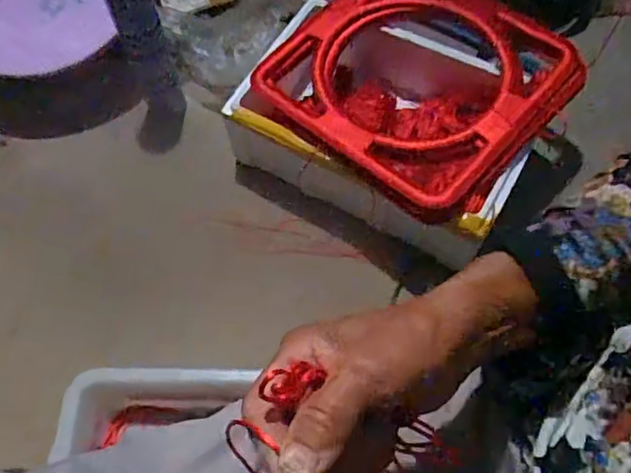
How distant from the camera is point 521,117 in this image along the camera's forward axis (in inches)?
29.91

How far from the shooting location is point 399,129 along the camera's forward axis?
2.988ft

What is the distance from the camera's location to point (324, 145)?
75.2 centimetres

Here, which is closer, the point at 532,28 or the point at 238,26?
the point at 532,28

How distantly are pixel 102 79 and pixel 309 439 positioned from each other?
2.661 ft

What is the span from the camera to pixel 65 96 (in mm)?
923

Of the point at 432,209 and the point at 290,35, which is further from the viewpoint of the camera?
the point at 290,35

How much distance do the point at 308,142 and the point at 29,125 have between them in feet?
1.69

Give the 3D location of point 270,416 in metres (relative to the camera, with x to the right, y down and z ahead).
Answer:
(-0.022, 0.085, 0.279)

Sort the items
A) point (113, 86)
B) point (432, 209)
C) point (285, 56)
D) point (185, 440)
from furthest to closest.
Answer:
point (113, 86) > point (285, 56) > point (432, 209) > point (185, 440)

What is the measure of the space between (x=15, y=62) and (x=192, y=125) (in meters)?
0.37

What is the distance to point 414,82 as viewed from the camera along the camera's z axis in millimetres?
927

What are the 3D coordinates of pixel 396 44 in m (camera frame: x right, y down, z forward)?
(0.121, -0.291, 0.869)

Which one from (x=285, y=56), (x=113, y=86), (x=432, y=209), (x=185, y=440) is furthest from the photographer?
(x=113, y=86)

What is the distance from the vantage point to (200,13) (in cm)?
98.1

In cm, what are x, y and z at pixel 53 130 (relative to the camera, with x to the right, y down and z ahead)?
(-45.2, -18.3, 96.7)

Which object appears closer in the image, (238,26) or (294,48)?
(294,48)

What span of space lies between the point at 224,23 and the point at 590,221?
2.624 ft

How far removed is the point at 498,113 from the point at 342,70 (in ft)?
0.90

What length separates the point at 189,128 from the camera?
954 millimetres

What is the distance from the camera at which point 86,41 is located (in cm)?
106.1

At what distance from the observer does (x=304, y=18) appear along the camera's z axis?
0.86 metres

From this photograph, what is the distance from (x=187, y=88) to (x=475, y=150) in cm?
50.6
